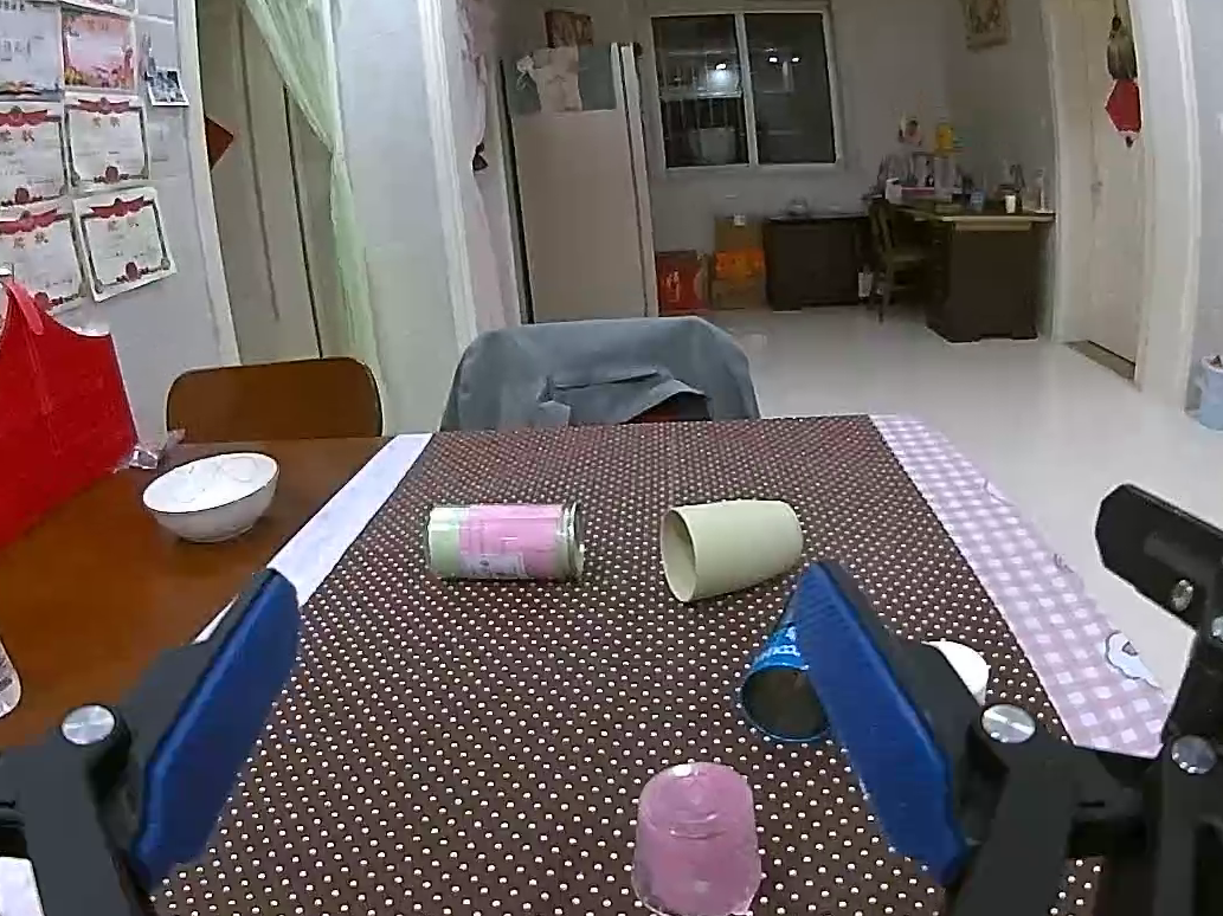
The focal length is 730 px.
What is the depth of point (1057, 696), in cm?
37.3
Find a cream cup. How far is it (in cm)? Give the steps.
Position in the image: (729, 548)
Edges: (725, 499), (739, 591)
Span in pixels = sqrt((739 - 725)^2 + (591 - 499)^2) = 93 px
Real span: about 7.5 cm
Distance = focal length * real span / span in pixels = 730 * 7.5 / 93 = 58.9 cm
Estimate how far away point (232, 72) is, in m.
2.258
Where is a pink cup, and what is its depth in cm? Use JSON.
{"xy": [697, 844], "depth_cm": 27.7}
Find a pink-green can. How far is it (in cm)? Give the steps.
Position in the image: (502, 539)
Edges: (427, 542), (579, 542)
Span in pixels = 579 - 427 = 152 px
Real span: about 13.2 cm
Distance = focal length * real span / span in pixels = 730 * 13.2 / 152 = 63.4 cm
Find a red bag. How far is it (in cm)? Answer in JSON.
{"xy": [5, 424], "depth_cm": 77.6}
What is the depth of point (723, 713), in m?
0.440
